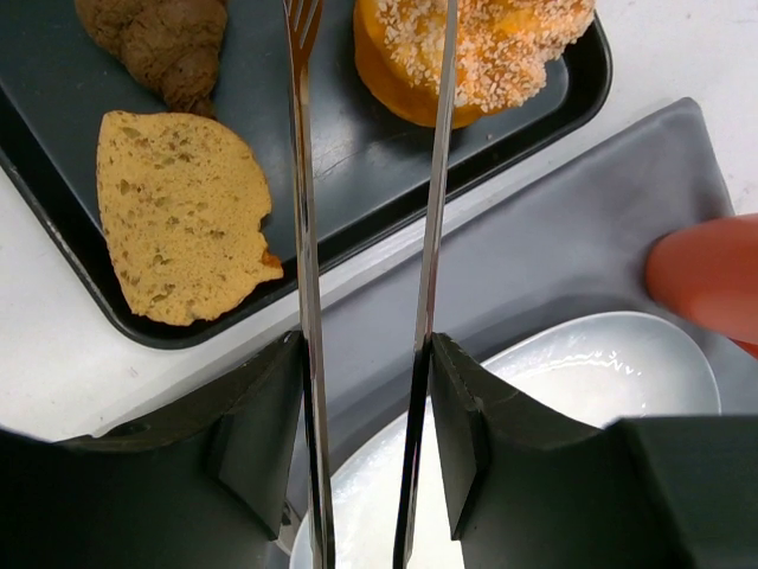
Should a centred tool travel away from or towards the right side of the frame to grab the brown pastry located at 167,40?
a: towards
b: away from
b: away from

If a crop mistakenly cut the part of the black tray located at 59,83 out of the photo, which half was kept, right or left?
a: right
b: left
a: right

